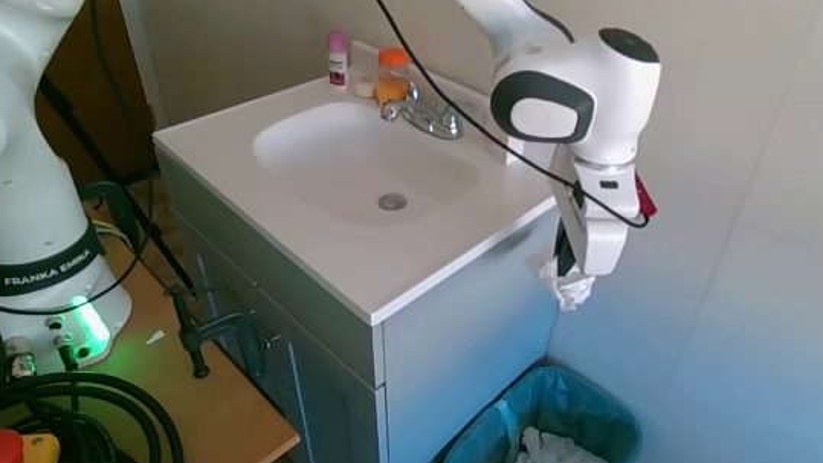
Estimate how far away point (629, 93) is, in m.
0.614
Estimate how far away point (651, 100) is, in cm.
63.0
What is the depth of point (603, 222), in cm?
66.5
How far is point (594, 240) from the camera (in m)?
0.668
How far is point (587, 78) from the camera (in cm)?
61.3
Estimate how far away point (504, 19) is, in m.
0.693
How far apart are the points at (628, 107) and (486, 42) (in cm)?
19.4
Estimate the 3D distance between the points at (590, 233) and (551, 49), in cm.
20.2
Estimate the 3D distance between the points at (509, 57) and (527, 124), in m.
0.079
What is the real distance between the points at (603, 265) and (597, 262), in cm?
0.9
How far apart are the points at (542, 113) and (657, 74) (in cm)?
12.3
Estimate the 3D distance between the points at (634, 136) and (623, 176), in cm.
4.6
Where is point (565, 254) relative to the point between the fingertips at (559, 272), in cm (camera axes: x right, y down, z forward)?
0.0, -2.9, -4.6
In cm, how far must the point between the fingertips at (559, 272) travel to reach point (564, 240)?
6.9
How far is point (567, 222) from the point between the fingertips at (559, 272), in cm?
11.1
